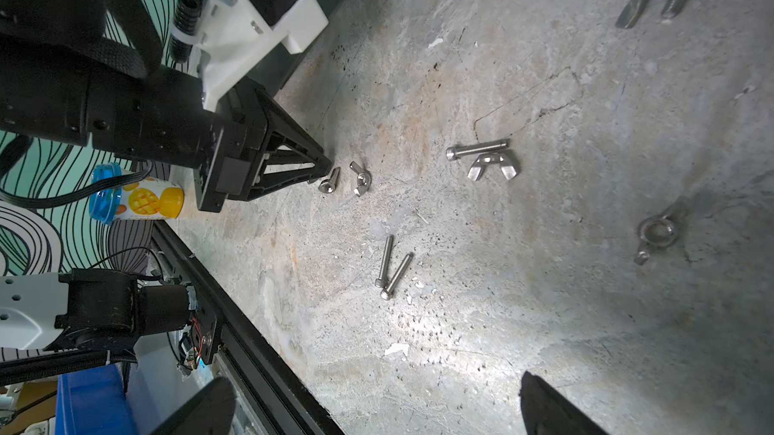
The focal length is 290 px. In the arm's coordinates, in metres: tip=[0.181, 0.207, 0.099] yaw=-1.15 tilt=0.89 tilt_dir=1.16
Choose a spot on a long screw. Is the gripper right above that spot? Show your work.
Long screw: at (380, 282)
Spot straight below the gripper: (477, 343)
Offset right in the image ≈ -0.067 m
Offset up in the image ≈ 0.032 m
Image right, in the arm's axes = (cos(yaw), sin(yaw)) = (cos(-1.15), sin(-1.15)) = (0.408, -0.913)
Image up, in the arm's axes = (-sin(yaw), cos(yaw)) = (0.913, 0.408)
Move = offset right × image right + offset up × image up = -0.067 × (0.408, -0.913) + 0.032 × (0.913, 0.408) = (0.002, 0.074) m
Target = tip + move = (0.181, 0.207) + (0.002, 0.074) = (0.183, 0.281) m
Length of the move = √(0.002² + 0.074²) = 0.074 m
Lined up (within 0.02 m)? 0.074 ≥ 0.02, so no
